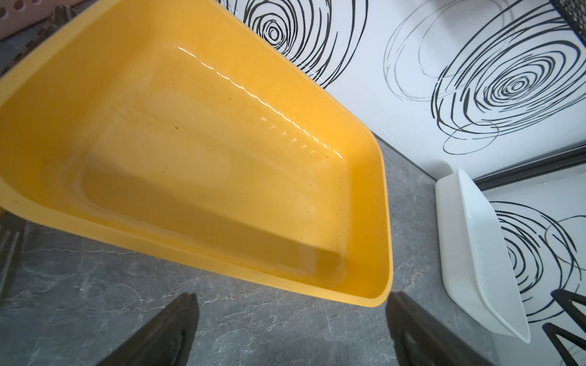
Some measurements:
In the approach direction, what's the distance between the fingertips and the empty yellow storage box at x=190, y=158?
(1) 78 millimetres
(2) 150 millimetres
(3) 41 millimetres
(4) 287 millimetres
(2)
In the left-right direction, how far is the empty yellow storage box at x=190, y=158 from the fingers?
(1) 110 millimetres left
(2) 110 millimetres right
(1)
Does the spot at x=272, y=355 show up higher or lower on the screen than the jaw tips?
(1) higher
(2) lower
(2)
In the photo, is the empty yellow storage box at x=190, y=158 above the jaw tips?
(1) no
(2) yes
(2)
